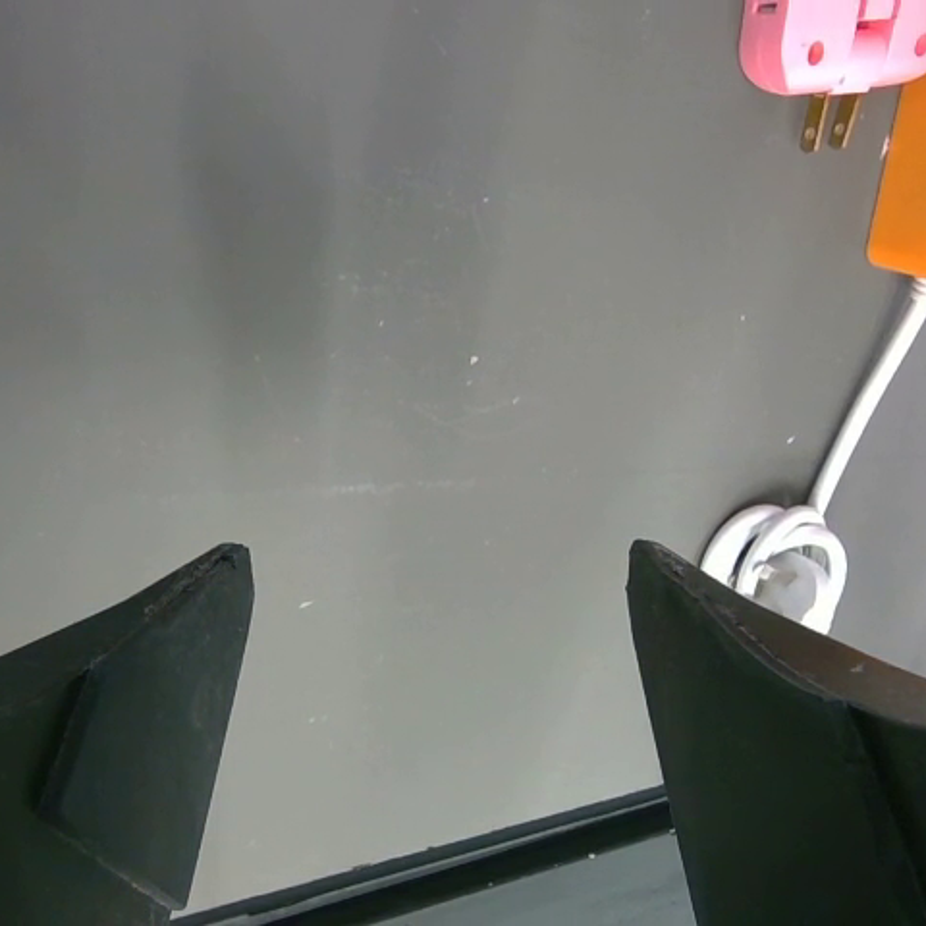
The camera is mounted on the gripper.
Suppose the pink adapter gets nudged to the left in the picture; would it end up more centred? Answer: Yes
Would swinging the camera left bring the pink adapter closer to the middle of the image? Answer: No
